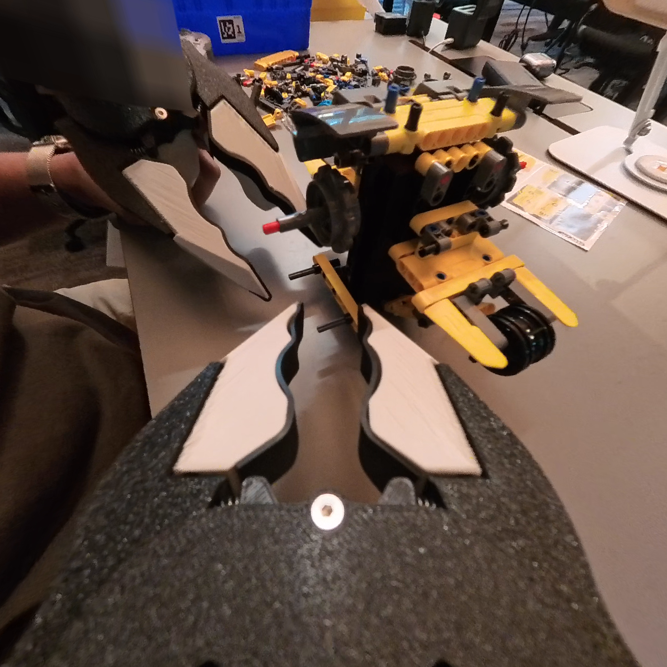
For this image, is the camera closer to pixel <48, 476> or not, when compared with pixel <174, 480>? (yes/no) no
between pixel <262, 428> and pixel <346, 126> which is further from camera pixel <346, 126>
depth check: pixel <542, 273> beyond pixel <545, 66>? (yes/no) no
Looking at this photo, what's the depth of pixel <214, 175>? 22.5 centimetres
